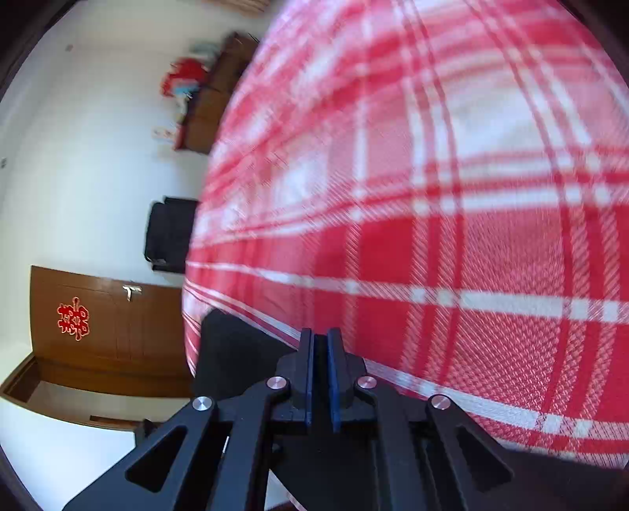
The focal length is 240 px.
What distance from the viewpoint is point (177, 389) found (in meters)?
1.686

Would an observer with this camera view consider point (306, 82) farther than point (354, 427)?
Yes

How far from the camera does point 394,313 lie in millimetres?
107

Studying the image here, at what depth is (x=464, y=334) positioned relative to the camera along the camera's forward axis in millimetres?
79

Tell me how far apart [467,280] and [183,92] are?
2330 millimetres

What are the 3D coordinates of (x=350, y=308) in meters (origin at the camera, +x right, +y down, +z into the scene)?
(0.018, 0.020, 0.128)

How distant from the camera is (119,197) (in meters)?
1.466

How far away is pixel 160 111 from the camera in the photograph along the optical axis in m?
1.502

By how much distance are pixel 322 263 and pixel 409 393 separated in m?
0.092

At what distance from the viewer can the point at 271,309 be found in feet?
0.647

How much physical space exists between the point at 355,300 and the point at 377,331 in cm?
2.1

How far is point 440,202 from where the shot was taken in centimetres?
9.3

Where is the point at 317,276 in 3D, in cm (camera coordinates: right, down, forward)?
(0.1, 0.3, 15.4)

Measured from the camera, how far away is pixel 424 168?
0.100m

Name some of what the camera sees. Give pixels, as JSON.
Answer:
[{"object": "wooden door", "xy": [102, 326]}]

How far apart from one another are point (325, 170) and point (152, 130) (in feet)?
7.063

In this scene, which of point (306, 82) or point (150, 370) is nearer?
point (306, 82)

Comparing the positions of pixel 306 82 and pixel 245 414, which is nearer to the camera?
pixel 245 414
